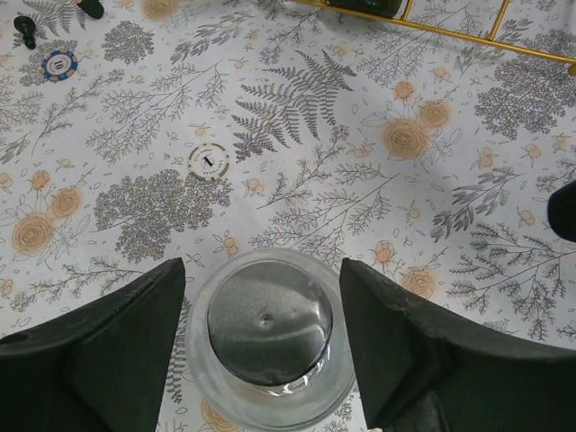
Input: Say the depth of the spot at pixel <330, 188>. Answer in m.
Output: 0.364
Input: At what distance from the camera does the spot at pixel <48, 286> appear (m)?
Output: 0.331
Input: What depth does the camera see the spot at pixel <551, 59> at (m)?
Output: 0.382
Input: what's the real distance the spot at pixel <551, 59> to the spot at pixel <330, 188>
Answer in m.
Output: 0.246
Input: Please determine how far apart the spot at pixel <48, 286> and the spot at pixel <262, 145> are. Answer in m.
Output: 0.235
Input: How far off is the spot at pixel <263, 97> from whoever took this picture (m)?
Output: 0.397
